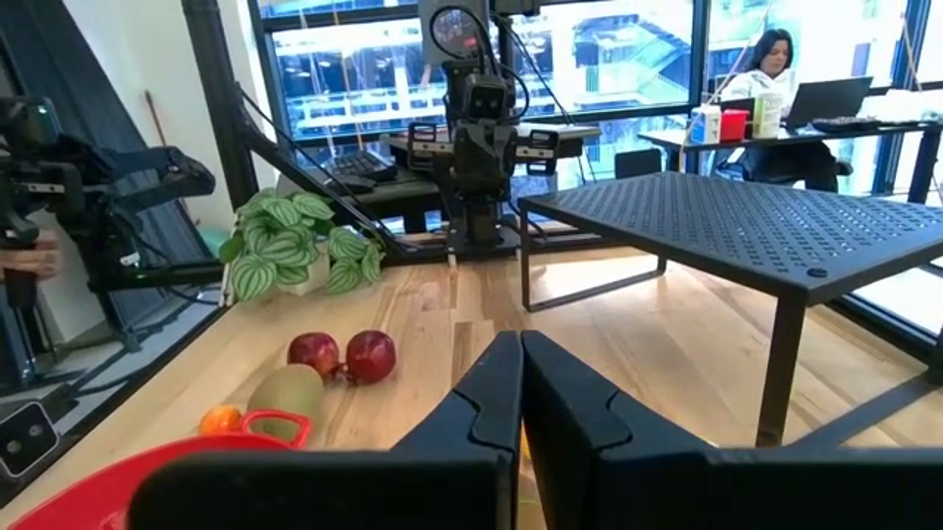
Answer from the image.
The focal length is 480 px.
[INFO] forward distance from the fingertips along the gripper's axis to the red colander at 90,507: 93 millimeters
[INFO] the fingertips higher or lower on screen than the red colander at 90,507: Higher
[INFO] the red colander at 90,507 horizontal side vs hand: Left
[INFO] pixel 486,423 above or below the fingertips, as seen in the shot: Below
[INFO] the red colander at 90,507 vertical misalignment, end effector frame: Down by 151 millimeters
